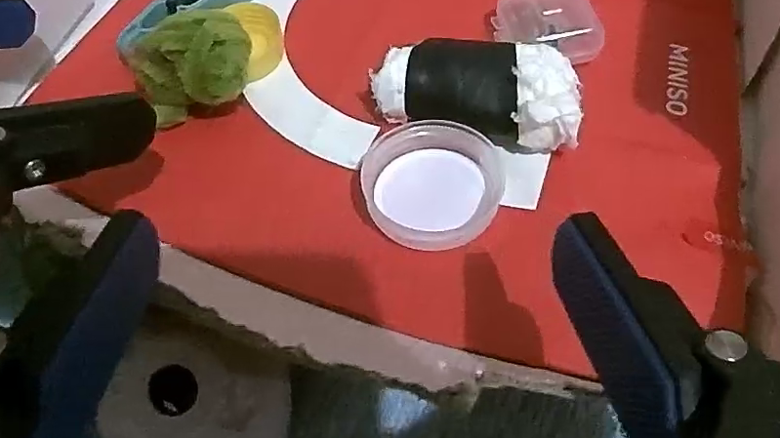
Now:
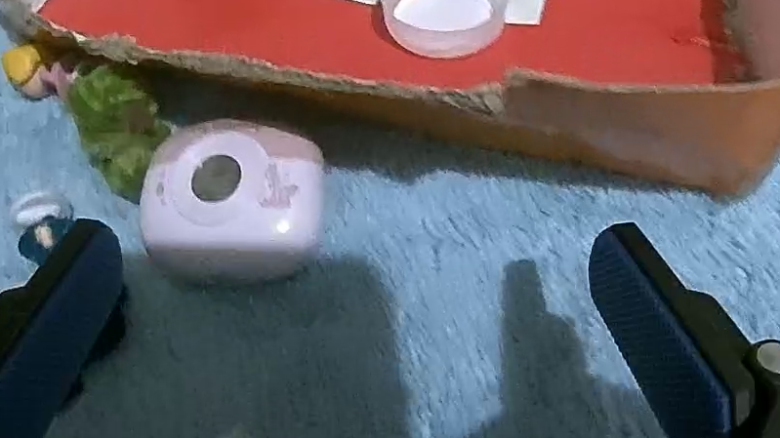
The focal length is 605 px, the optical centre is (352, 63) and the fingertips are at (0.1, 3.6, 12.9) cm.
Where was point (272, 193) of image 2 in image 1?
[230, 414]
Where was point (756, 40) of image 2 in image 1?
[773, 249]
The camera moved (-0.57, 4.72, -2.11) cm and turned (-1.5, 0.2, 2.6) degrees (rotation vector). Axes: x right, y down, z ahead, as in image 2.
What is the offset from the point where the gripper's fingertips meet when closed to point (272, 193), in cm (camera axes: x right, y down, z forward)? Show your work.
Same point in image 1: (230, 414)
Lens distortion: too large to triangulate
Depth by eye ~ 14.2 cm
Right of the camera = (x - centre x) * depth / focal length = (272 - 352) * 14.2 / 605 = -1.9 cm
Down from the camera = (y - centre y) * depth / focal length = (193 - 63) * 14.2 / 605 = 3.1 cm
From the fingertips = (right, down, depth) - fingertips = (-1.9, 3.1, 14.2) - (0.1, 3.6, 12.9) = (-2.0, -0.5, 1.3) cm
Between the fingers? maybe
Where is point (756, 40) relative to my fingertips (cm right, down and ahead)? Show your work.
Same point in image 1: (773, 249)
Lens distortion: too large to triangulate
Depth by eye ~ 14.9 cm
Right of the camera ~ 11.8 cm
Down from the camera ~ -0.7 cm
From the fingertips = (right, down, depth) - fingertips = (11.8, -0.7, 14.9) - (0.1, 3.6, 12.9) = (11.7, -4.3, 2.0) cm
Between the fingers? no
